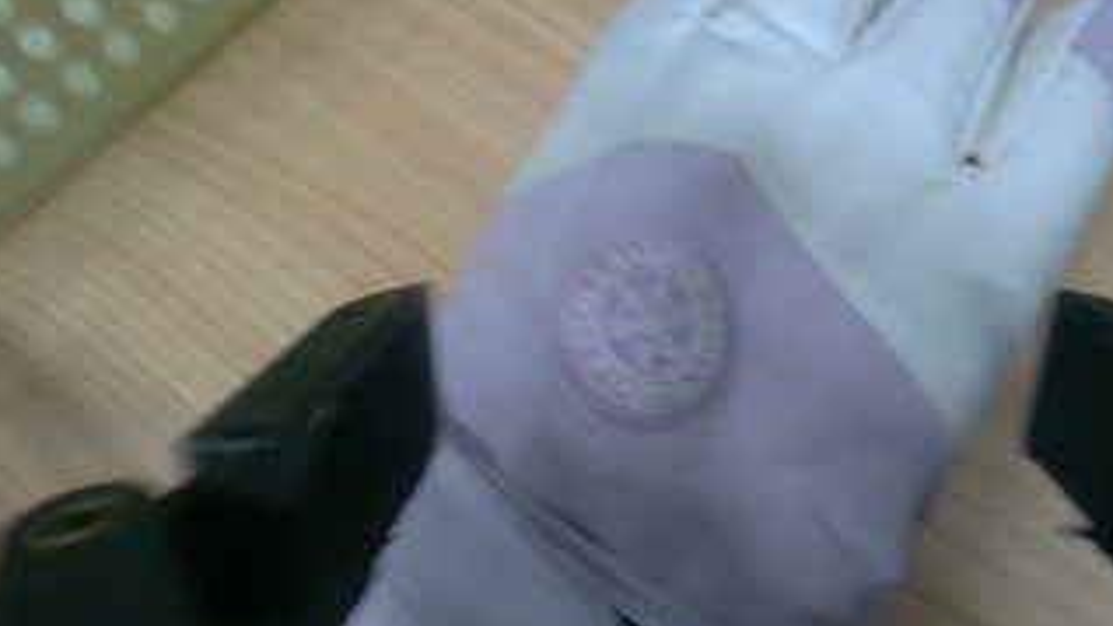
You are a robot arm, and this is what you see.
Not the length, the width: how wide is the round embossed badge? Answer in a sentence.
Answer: It's about 2.7 centimeters across.
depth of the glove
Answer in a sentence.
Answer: It's about 12.7 centimeters away.
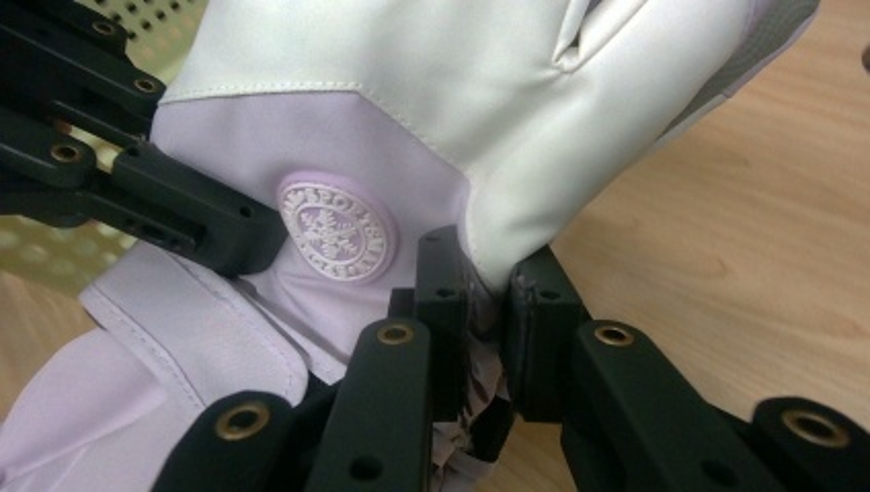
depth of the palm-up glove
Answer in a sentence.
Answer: It's about 8.0 centimeters away.
